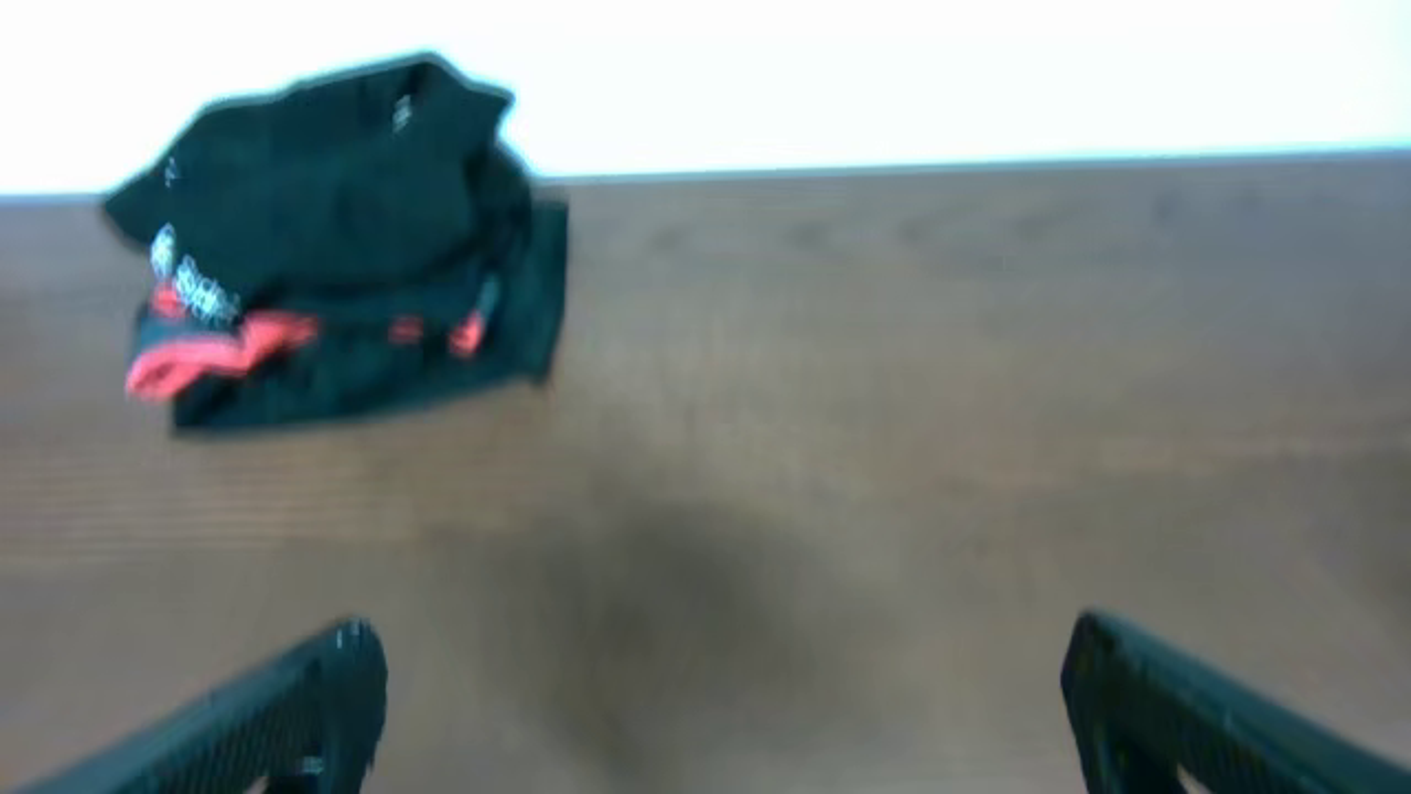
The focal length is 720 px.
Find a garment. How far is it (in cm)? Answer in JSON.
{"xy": [336, 210], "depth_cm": 37.5}
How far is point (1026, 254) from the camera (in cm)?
58.2
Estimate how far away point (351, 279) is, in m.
0.383
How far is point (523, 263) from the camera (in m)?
0.500
